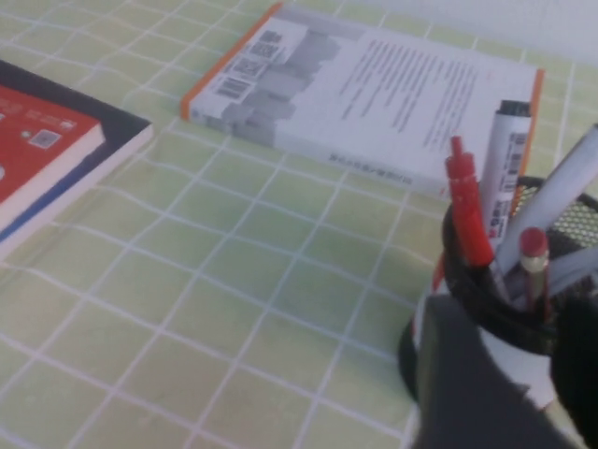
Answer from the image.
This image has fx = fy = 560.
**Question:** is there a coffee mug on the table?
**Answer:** no, there's no mug

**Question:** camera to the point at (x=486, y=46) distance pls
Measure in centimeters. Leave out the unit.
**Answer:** 56.1

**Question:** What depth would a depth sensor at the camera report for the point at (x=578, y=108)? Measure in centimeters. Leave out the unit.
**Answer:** 49.6

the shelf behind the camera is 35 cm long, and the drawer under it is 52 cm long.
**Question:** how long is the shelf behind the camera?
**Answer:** the shelf is 35 cm long.

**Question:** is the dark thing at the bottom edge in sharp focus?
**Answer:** it's blurry and out of focus.

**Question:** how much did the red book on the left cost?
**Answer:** i can't tell the book's price from this photo.

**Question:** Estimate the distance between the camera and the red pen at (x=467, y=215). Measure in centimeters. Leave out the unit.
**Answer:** 22.9

